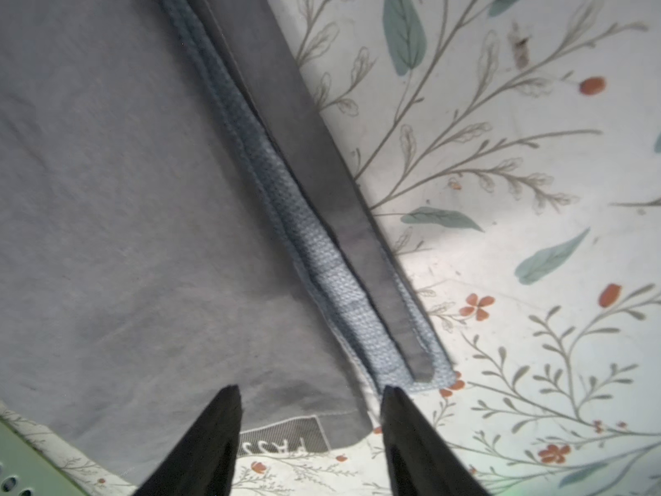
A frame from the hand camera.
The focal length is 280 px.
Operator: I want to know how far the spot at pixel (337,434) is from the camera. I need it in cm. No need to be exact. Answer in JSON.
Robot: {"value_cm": 18}
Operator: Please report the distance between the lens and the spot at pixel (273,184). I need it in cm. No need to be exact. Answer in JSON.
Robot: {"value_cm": 12}
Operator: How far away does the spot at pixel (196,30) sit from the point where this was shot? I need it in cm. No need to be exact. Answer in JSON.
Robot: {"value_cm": 10}
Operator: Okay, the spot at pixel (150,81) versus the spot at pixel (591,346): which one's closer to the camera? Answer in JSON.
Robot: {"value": "spot at pixel (150,81)"}
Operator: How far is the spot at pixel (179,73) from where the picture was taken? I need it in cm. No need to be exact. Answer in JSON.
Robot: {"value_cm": 10}
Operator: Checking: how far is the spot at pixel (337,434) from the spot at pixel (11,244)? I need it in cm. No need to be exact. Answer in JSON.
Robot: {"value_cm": 19}
